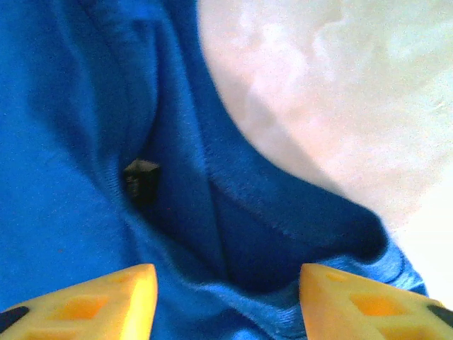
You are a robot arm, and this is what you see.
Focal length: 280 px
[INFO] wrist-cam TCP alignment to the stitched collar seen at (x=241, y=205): Right 0.5 centimetres and up 1.1 centimetres.
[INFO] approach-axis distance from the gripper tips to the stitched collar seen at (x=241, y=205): 2.8 centimetres.
